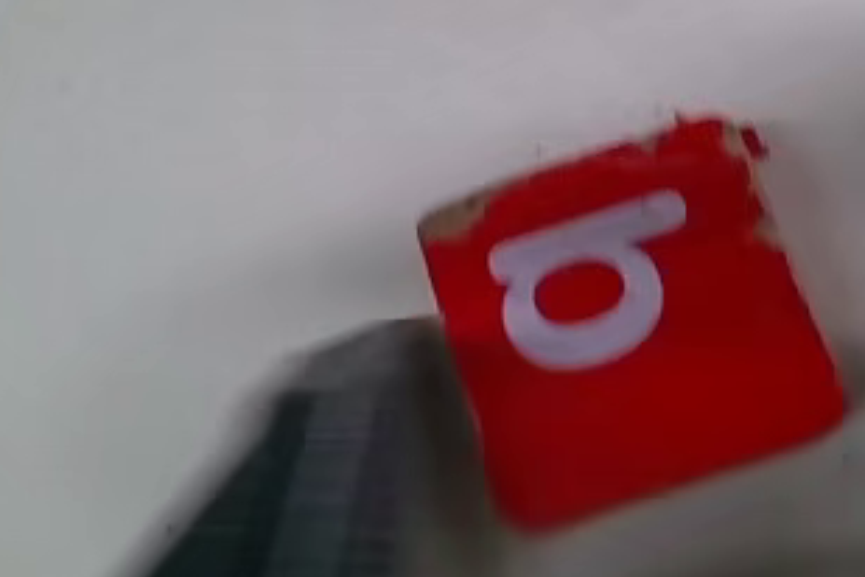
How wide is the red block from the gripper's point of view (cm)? 3.2
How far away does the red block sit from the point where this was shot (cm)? 10.1
